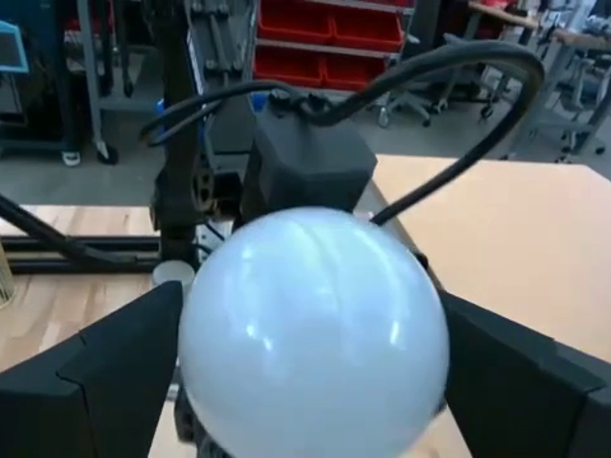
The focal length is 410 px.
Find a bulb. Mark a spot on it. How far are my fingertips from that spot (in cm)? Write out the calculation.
Where the fingertips would meet: pixel (305, 301), depth ≈ 10.9 cm
Bulb: pixel (312, 331), depth ≈ 7.6 cm
Forward = object depth - fingertip depth = 7.6 - 10.9 = -3.3 cm
Right of the fingertips ≈ -0.2 cm
Down from the fingertips ≈ 0.0 cm
Total distance = √(forward² + right² + down²) = √((-3.3)² + (-0.2)² + 0.0²) = 3.3 cm
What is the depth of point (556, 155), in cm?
302.9
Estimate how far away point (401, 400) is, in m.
0.076
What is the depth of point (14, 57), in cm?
196.6
